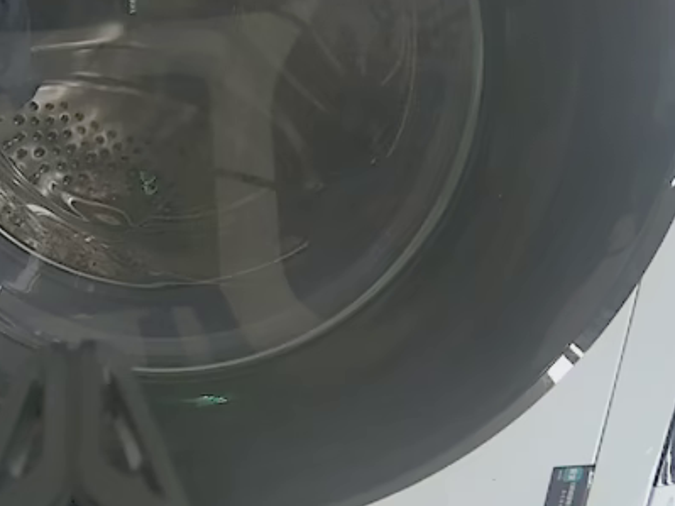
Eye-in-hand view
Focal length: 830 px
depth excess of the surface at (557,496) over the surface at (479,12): 11.6 cm
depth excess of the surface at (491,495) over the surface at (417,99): 7.8 cm
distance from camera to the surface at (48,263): 46.3 cm
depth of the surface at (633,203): 41.1 cm
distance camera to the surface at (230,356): 47.0 cm
